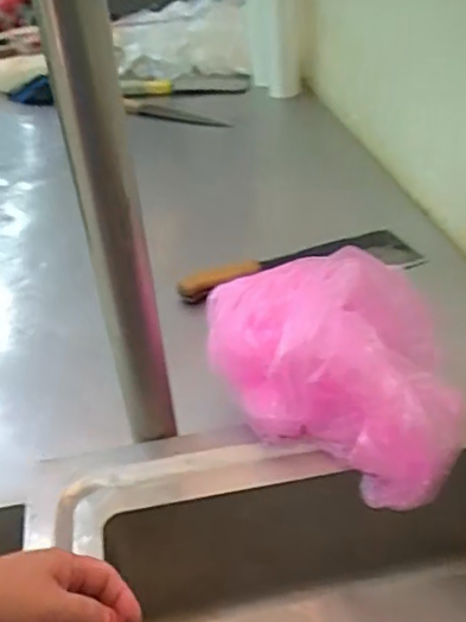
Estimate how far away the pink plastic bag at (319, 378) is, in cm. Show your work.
Edge pixels: (367, 253), (367, 505)
Actual span ≈ 24.9 cm
Span in pixels = 505 - 253 = 252 px
Focal length ≈ 670 px
Distance = focal length * actual span / span in pixels = 670 * 24.9 / 252 = 66.2 cm
